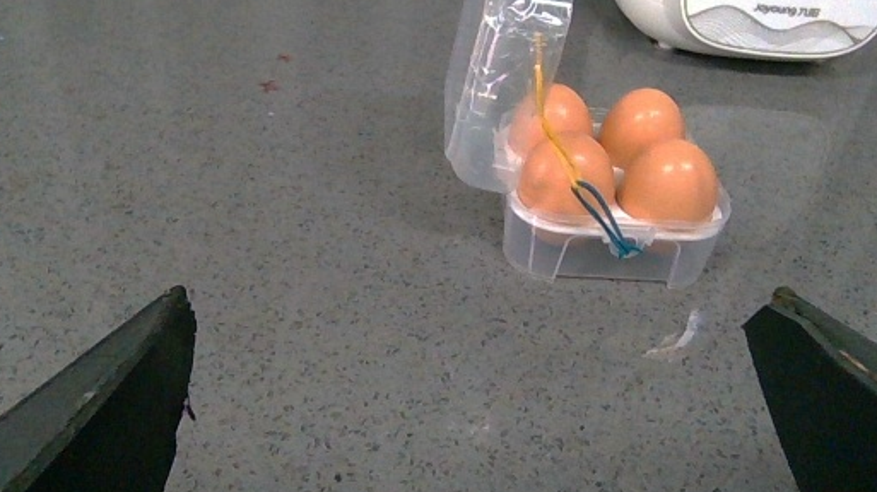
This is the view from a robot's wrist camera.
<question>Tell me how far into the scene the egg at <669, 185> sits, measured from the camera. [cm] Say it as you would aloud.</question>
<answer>twenty-nine centimetres</answer>
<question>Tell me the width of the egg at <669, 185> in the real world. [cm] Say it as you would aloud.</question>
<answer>four centimetres</answer>
